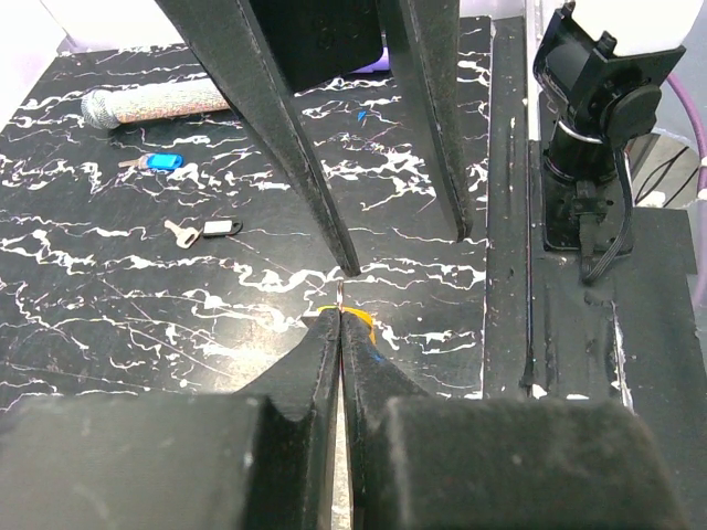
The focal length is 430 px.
- forward distance from the jaw tips along the gripper's axis to the silver key near <188, 236>: 24cm.
- sideways alignment to the silver key near <188, 236>: Left 17cm.
